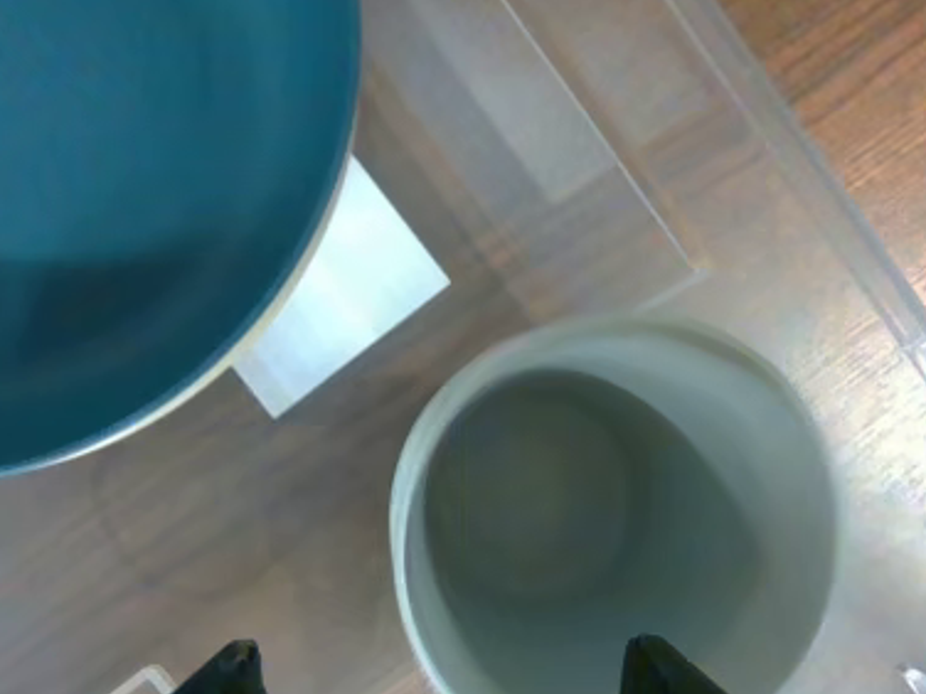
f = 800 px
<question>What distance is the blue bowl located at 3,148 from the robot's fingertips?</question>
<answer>about 21.4 cm</answer>
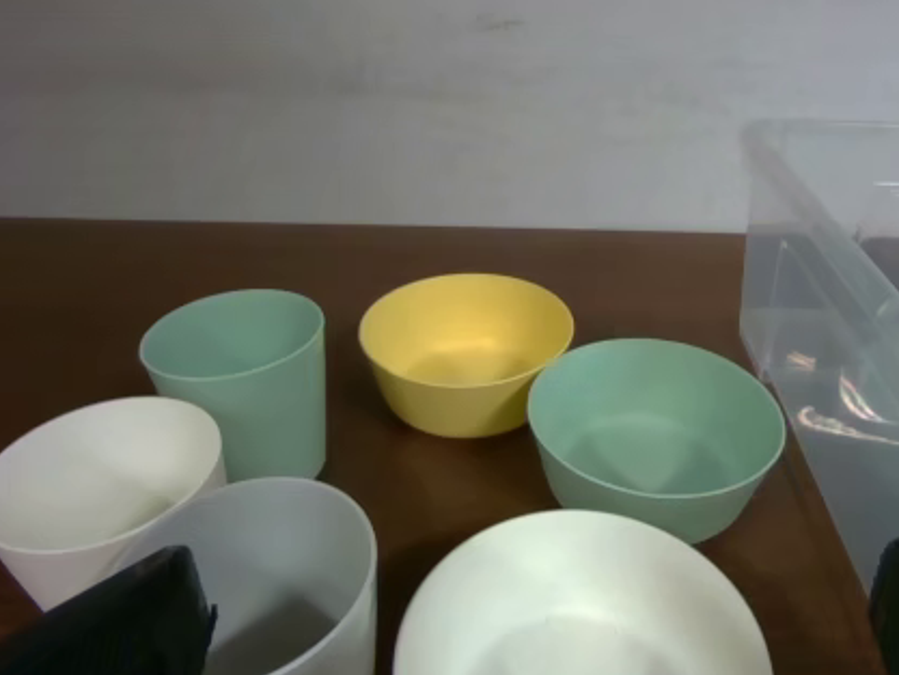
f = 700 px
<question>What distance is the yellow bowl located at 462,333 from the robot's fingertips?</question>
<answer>about 35.6 cm</answer>
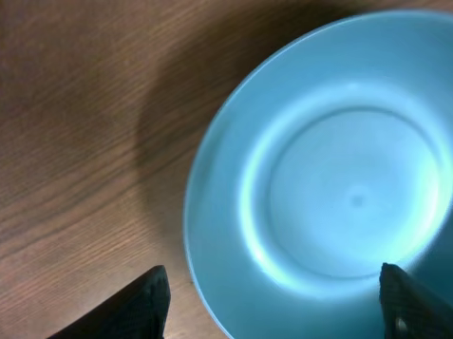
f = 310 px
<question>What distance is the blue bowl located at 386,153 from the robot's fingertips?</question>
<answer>about 13.2 cm</answer>
